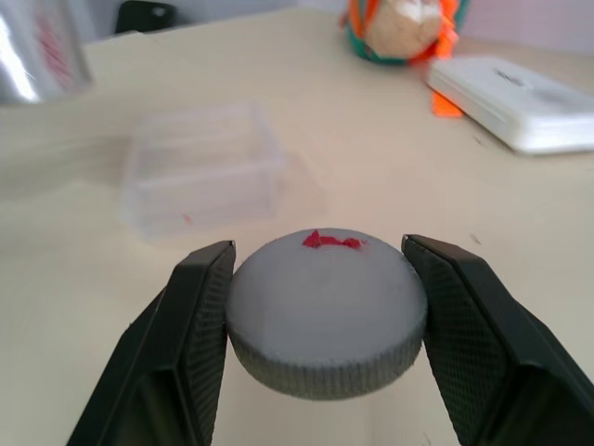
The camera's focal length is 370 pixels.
which of pixel <279, 351> and pixel <19, 61> does the camera see from farther away

pixel <19, 61>

I want to know how far pixel <383, 359> is from the camera. Measure in centimetres. A rough figure will do.

7

does pixel <144, 321> exceed 14cm in distance from the camera
Yes or no?

No.

How far is pixel <19, 61> located from pixel <241, 356>? Measure in centimetres. A rough figure will do.

17

Estimate how far pixel <392, 287> lies from pixel <445, 293> in the physical scene. Measure in centimetres. A rough figure will do.

1

So how far away from us is pixel <392, 287> in this picture? Measure in centimetres. A rough figure will do.

8

From this vantage point, how far off is pixel <445, 293>? Measure in centimetres. A rough figure will do.

7

